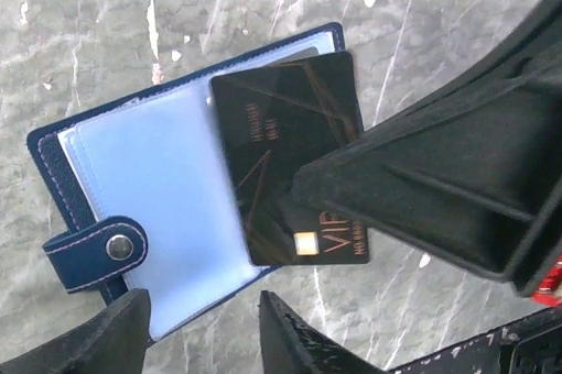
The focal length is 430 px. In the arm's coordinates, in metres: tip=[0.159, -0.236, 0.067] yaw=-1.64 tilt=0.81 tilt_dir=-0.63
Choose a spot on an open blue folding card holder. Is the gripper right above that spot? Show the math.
Open blue folding card holder: at (144, 180)
Going straight down, the gripper lands at: (171, 271)
Gap right in the picture: about -0.011 m
Gap up in the picture: about 0.040 m
Picture right, in the arm's axes = (cos(yaw), sin(yaw)) = (cos(-1.64), sin(-1.64)) = (-0.069, -0.998)
Picture up, in the arm's axes = (-sin(yaw), cos(yaw)) = (0.998, -0.069)
Move = gap right * picture right + gap up * picture up = -0.011 * (-0.069, -0.998) + 0.040 * (0.998, -0.069) = (0.041, 0.008) m
Goal = tip + move = (0.159, -0.236) + (0.041, 0.008) = (0.200, -0.228) m
Length of the move = sqrt(0.041^2 + 0.008^2) = 0.042 m
Lined up (within 0.02 m)? 0.042 >= 0.02, so no
